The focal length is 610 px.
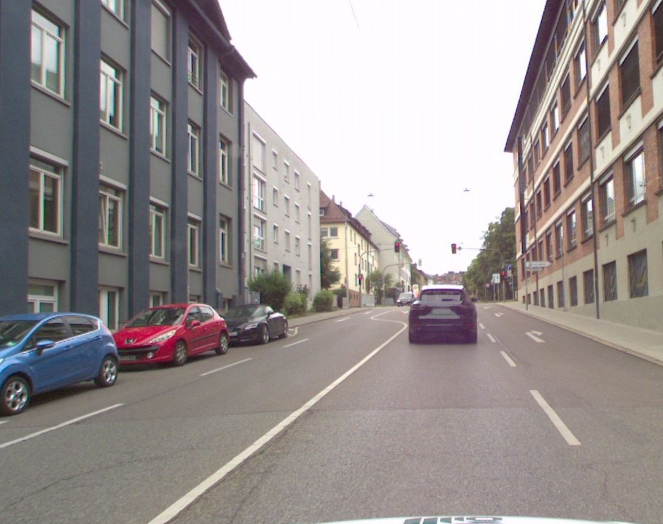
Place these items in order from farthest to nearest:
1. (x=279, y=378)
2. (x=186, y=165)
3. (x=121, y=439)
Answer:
(x=186, y=165) > (x=279, y=378) > (x=121, y=439)

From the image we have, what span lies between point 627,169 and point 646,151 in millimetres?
2877

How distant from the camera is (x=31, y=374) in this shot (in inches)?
403

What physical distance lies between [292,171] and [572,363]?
41669 millimetres

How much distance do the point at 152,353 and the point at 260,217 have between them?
96.4ft

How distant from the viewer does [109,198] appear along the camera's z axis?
2086cm

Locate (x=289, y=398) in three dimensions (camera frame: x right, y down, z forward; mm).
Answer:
(-547, 1973, 9159)

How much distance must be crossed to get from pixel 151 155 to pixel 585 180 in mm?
18934

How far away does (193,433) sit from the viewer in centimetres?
725

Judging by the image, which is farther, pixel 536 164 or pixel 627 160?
pixel 536 164

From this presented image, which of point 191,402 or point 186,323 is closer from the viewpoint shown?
point 191,402

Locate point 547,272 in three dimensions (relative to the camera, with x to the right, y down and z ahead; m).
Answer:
(15.11, 0.69, 40.68)

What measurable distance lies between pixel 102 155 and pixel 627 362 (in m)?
16.3

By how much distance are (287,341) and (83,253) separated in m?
6.80

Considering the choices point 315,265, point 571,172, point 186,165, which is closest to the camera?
point 186,165

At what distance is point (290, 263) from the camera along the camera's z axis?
50.2 meters

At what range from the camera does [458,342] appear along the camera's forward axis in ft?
56.7

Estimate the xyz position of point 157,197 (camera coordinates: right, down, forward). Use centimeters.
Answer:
(-597, -223, 2361)

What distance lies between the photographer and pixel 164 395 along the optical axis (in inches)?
422

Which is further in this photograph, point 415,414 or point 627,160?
point 627,160

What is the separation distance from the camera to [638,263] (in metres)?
20.0

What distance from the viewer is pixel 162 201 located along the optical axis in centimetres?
2393

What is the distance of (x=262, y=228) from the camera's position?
44896 mm
